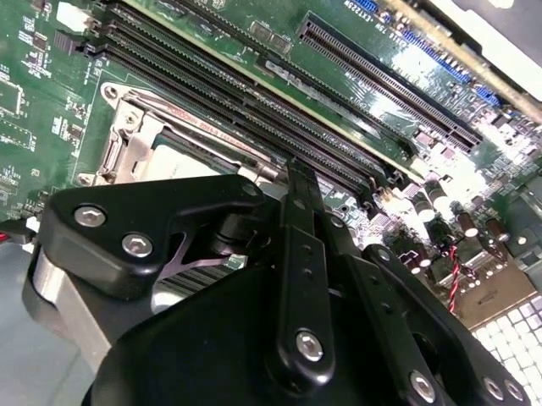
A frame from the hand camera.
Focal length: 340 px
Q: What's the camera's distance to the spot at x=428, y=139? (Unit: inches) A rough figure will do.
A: Maybe 6 inches.
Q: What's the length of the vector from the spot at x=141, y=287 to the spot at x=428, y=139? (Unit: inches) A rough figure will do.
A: The distance is about 5 inches.
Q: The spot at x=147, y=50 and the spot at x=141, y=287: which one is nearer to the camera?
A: The spot at x=141, y=287.
